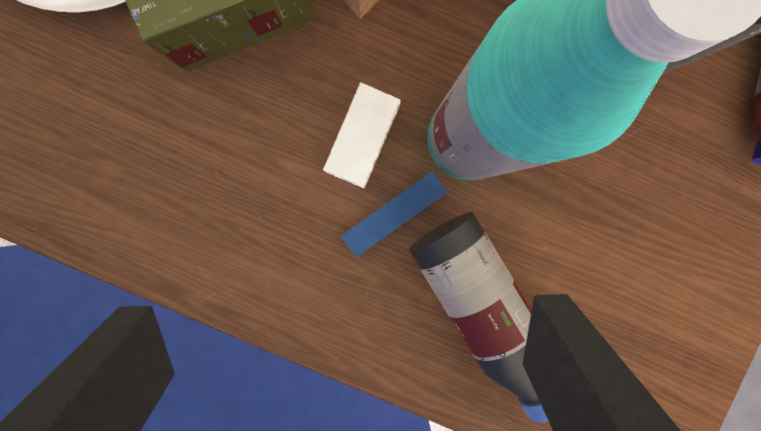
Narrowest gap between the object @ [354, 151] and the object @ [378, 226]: 19 millimeters
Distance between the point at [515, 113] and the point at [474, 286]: 135 millimeters
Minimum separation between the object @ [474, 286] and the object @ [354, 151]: 55 millimeters
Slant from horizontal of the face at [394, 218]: 0 deg
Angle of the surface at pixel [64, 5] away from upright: 59 deg
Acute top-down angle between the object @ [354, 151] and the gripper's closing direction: 65 deg
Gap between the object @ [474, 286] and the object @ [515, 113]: 24 millimeters
